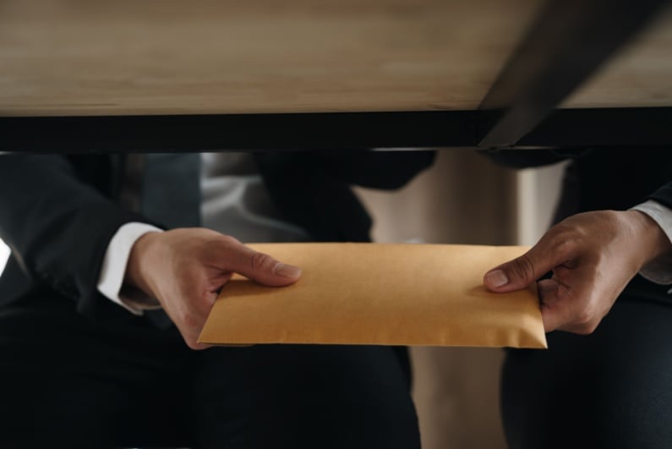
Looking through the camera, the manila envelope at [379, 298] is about 66.8 centimetres away.
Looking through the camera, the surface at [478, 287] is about 68.2 centimetres away.
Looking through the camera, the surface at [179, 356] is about 87.2 centimetres away.
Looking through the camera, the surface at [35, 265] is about 87.3 centimetres away.
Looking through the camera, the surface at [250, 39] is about 54.6 centimetres away.
